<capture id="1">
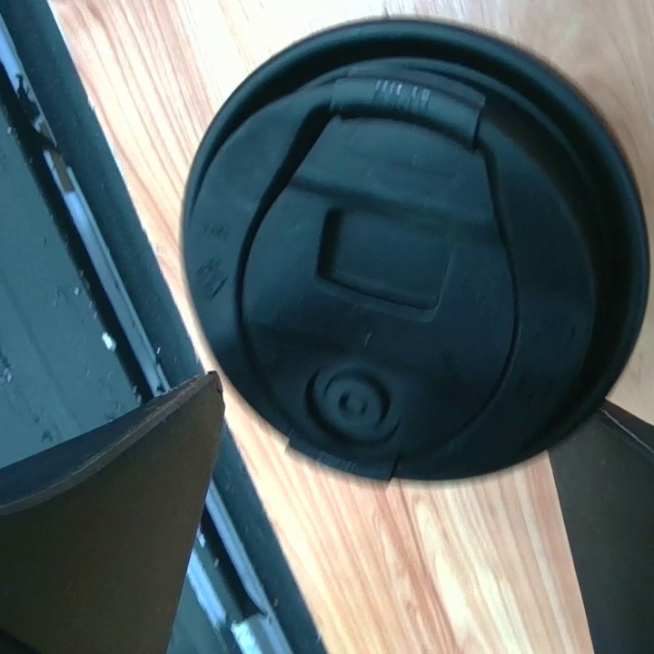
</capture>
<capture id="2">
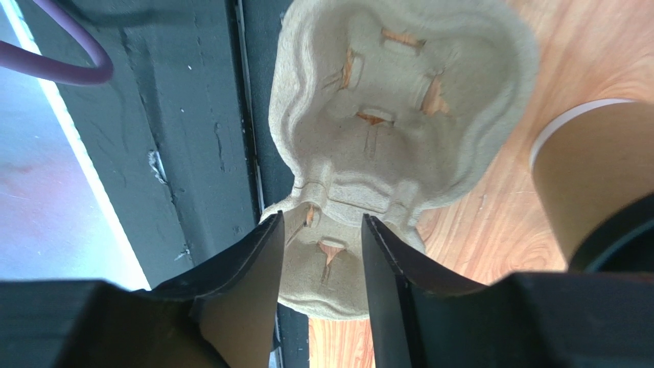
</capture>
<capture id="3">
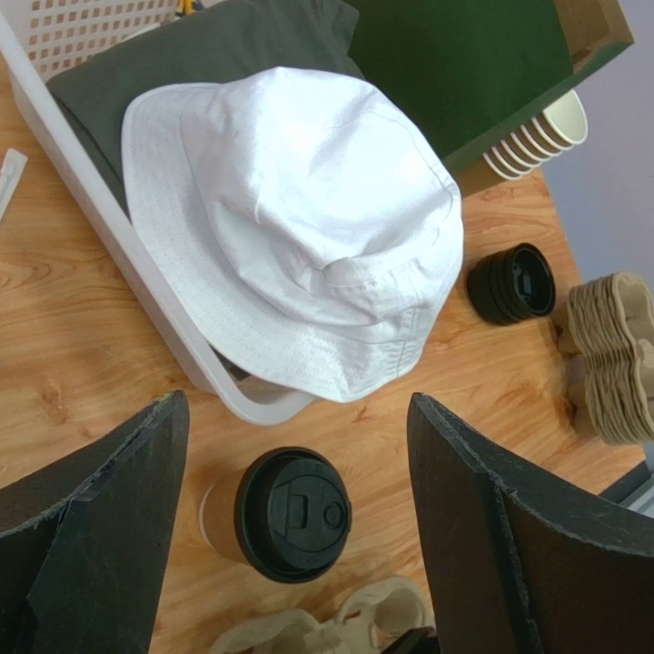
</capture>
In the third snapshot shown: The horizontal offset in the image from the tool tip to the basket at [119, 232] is 113 millimetres to the left.
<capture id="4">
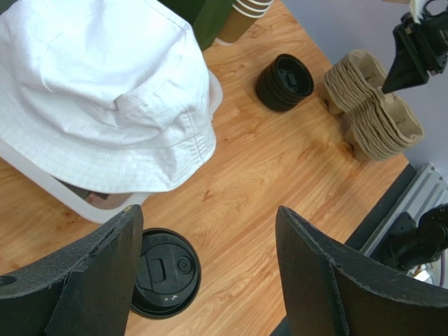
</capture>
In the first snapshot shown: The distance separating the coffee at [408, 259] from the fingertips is 57 millimetres.
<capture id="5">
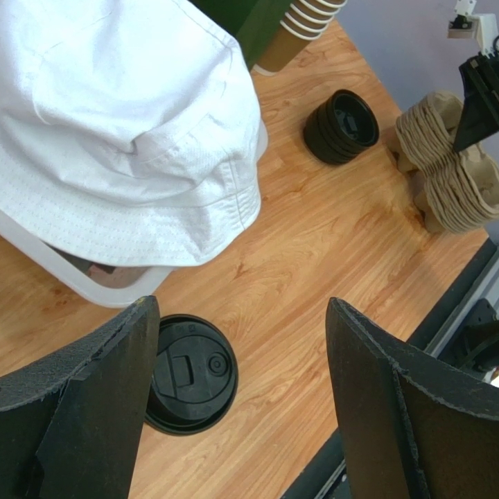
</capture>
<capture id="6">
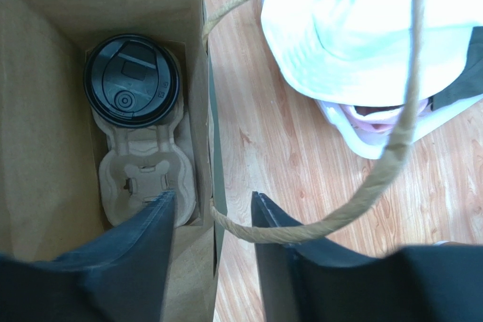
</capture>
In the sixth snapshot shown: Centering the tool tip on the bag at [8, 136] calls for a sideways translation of 150 millimetres to the left.
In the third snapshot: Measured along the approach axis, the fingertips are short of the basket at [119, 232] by 199 millimetres.
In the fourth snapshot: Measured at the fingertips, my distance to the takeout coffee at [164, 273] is 218 millimetres.
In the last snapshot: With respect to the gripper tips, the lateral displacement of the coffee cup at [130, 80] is 85 millimetres to the left.
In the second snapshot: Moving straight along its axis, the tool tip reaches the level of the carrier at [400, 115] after 68 millimetres.
